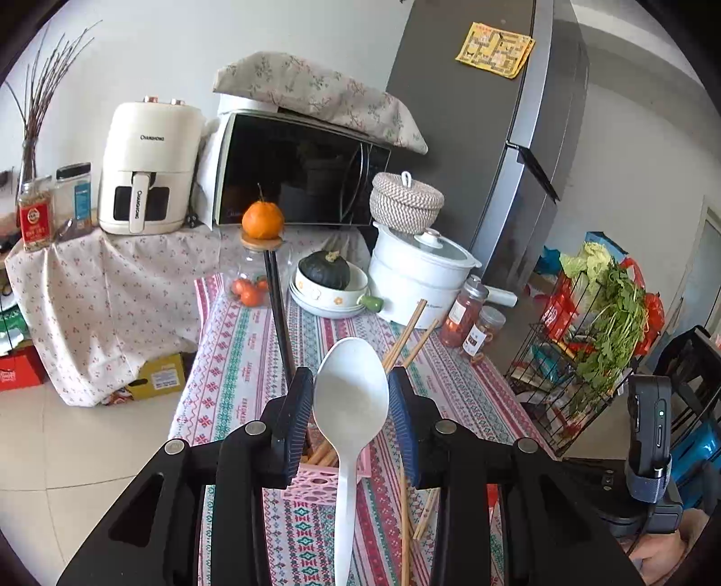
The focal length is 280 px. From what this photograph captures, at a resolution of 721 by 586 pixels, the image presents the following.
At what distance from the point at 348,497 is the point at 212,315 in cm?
45.6

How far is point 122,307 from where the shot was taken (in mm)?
475

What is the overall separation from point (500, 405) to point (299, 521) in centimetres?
41.2

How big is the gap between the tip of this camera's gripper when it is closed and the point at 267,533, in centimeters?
22.3

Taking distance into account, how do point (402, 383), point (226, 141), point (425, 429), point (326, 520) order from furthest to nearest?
point (226, 141) → point (326, 520) → point (402, 383) → point (425, 429)

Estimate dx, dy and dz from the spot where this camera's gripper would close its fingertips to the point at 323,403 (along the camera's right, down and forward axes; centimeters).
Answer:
(-1.3, 1.2, -0.7)

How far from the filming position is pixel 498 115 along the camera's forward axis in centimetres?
58.4

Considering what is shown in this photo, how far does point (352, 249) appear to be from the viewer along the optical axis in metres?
0.861

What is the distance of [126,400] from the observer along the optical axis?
0.512 m

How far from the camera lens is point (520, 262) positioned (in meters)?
1.024

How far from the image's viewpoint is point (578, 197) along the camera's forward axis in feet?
6.711

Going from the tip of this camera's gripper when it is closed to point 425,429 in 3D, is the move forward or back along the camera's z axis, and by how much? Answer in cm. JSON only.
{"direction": "back", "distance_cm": 5.3}

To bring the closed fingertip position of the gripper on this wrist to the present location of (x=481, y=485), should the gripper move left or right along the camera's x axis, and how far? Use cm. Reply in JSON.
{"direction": "right", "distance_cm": 3.2}

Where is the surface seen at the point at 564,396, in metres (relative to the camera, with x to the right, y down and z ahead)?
(0.505, 0.218, 0.489)

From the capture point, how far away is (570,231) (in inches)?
86.53

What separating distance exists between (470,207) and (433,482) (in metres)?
0.818

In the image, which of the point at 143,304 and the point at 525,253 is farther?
the point at 525,253

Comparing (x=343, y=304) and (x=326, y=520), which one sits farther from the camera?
(x=343, y=304)

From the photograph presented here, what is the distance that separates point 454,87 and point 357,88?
0.414 m

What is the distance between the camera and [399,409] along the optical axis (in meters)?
0.094

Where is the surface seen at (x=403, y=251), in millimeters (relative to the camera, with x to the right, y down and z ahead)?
(99, -103, 526)

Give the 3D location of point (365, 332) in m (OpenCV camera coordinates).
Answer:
(0.027, 0.056, 0.556)

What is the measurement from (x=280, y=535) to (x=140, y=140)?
668 mm

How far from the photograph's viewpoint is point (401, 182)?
0.578 m

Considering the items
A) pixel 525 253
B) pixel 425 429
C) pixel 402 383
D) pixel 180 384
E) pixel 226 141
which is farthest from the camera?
pixel 525 253

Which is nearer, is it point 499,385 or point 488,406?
point 488,406

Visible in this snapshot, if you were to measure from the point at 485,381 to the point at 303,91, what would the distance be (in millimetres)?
708
